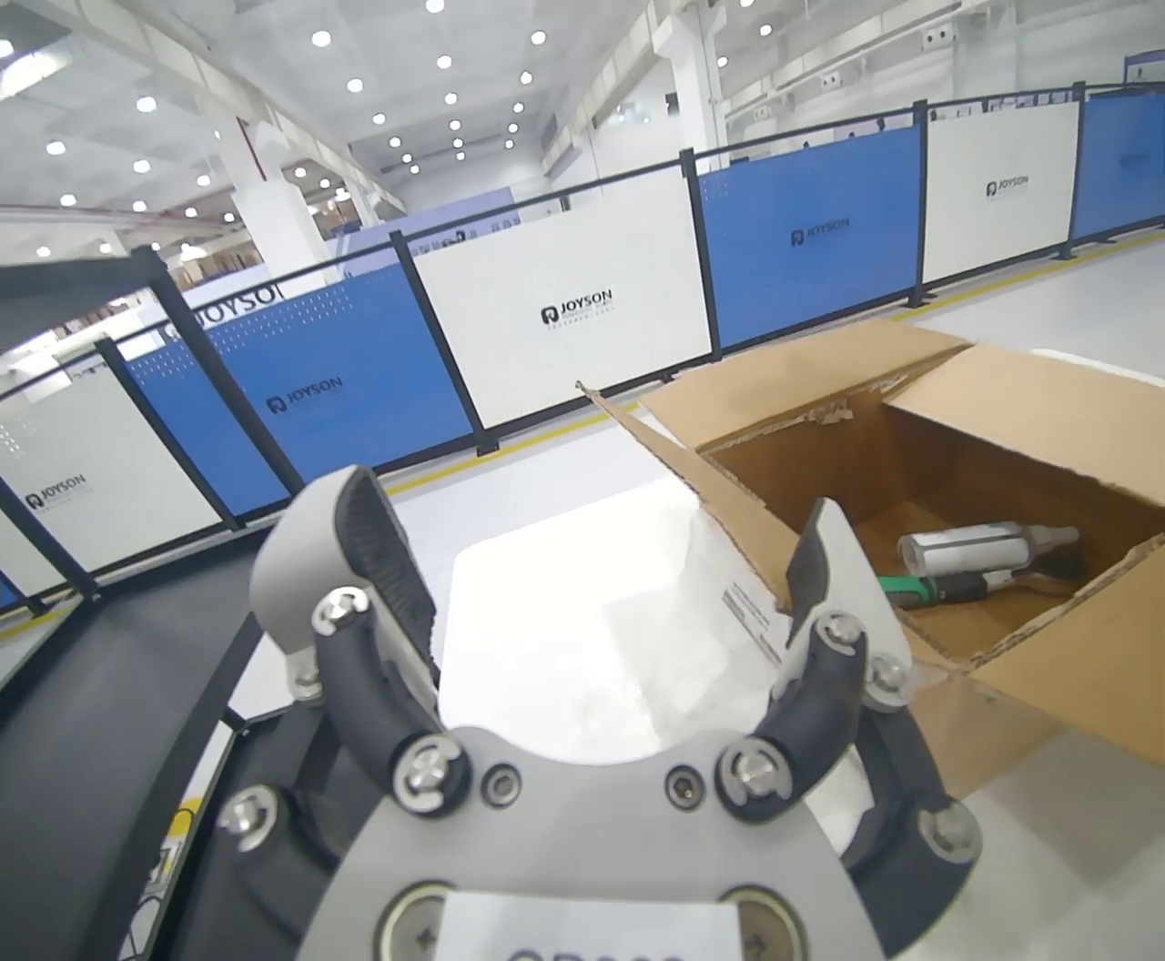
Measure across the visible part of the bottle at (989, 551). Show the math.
Actual size: about 3.8 cm
Endpoints: (987, 524), (991, 570)
Apparent size = sqrt((991 - 987)^2 + (570 - 524)^2) = 46 px
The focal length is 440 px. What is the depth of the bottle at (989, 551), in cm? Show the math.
Depth = focal length * actual size / apparent size = 440 * 3.8 / 46 = 36.3 cm
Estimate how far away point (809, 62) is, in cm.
507.5
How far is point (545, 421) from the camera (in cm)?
261.0
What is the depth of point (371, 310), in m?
2.15
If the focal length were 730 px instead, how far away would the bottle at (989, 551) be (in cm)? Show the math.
Depth = focal length * actual size / apparent size = 730 * 3.8 / 46 = 60.3 cm
